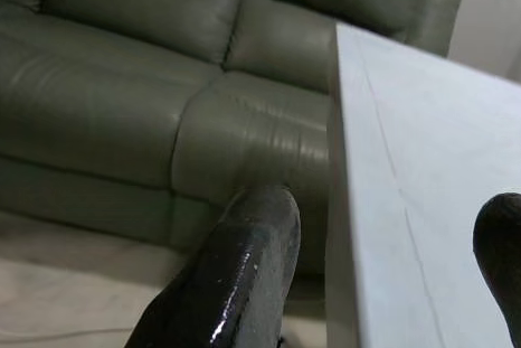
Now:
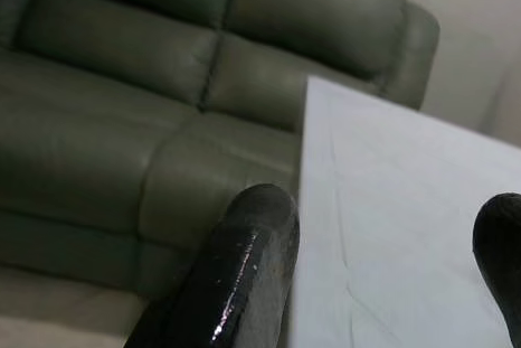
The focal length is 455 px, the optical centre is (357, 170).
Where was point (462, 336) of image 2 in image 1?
hidden
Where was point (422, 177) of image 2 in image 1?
[453, 115]
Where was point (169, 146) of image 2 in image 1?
[196, 102]
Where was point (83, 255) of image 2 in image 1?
[118, 210]
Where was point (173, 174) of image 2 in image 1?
[202, 128]
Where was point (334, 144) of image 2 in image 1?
[365, 84]
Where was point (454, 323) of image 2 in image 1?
hidden
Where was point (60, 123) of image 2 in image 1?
[91, 81]
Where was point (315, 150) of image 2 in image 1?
[348, 88]
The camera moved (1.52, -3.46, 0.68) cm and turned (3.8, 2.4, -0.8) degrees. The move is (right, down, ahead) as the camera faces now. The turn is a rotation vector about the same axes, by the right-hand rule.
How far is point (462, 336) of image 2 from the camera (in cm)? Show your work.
In image 1: hidden, so can't triangulate
Estimated depth ≈ 27.2 cm
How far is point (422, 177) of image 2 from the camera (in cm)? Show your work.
In image 1: (453, 115)
Lens distortion: small
Without the rotation = (453, 115) rotated by (-3.8, -2.4, 0.8) degrees = (433, 147)
Shift in y = 147 - 177 = -30 px
Pixels from centre = 147 - 170 = -23 px
Depth = (focal length · move down - pixels from centre · move ahead) / shift = (455 · (-3.46) - (-23) · 0.68) / (-30) = (-1574.3 - (-15.64)) / (-30) = -1558.66 / (-30) = 52.0 cm
